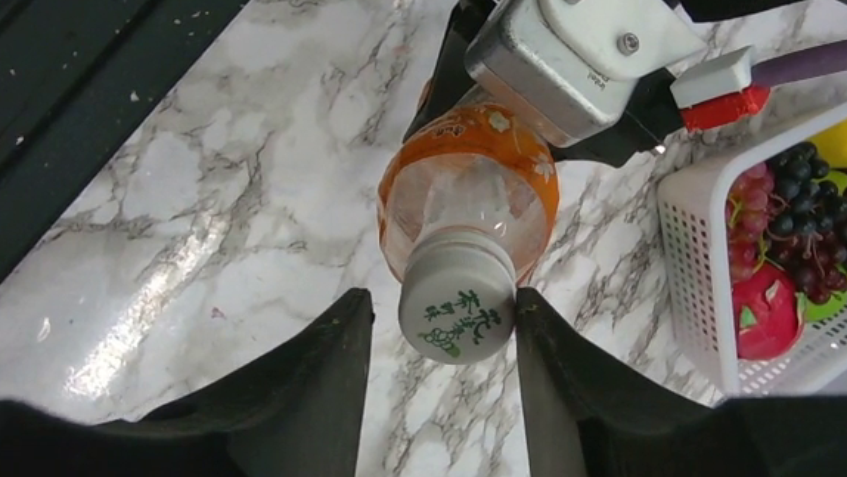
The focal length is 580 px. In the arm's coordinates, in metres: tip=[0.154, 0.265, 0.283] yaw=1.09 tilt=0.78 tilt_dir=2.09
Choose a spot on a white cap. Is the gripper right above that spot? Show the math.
White cap: at (456, 300)
Where the gripper would land: (442, 302)
Gap right in the image: about 0.003 m
Gap up in the image: about 0.001 m
Image right, in the arm's axes = (cos(yaw), sin(yaw)) = (cos(1.09), sin(1.09)) = (0.462, 0.887)
Image up, in the arm's axes = (-sin(yaw), cos(yaw)) = (-0.887, 0.462)
Move = gap right * image right + gap up * image up = 0.003 * (0.462, 0.887) + 0.001 * (-0.887, 0.462) = (0.000, 0.003) m
Target = tip + move = (0.154, 0.265) + (0.000, 0.003) = (0.154, 0.268) m
Length of the move = sqrt(0.000^2 + 0.003^2) = 0.003 m
Lined up (within 0.02 m)? 0.003 < 0.02, so yes
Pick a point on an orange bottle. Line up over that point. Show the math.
Orange bottle: at (469, 197)
Where the gripper would land: (442, 302)
Gap right in the image: about 0.020 m
Gap up in the image: about 0.022 m
Image right, in the arm's axes = (cos(yaw), sin(yaw)) = (cos(1.09), sin(1.09)) = (0.462, 0.887)
Image up, in the arm's axes = (-sin(yaw), cos(yaw)) = (-0.887, 0.462)
Move = gap right * image right + gap up * image up = 0.020 * (0.462, 0.887) + 0.022 * (-0.887, 0.462) = (-0.010, 0.028) m
Target = tip + move = (0.154, 0.265) + (-0.010, 0.028) = (0.144, 0.293) m
Length of the move = sqrt((-0.010)^2 + 0.028^2) = 0.030 m
Lined up already (within 0.02 m)? 0.030 >= 0.02, so no
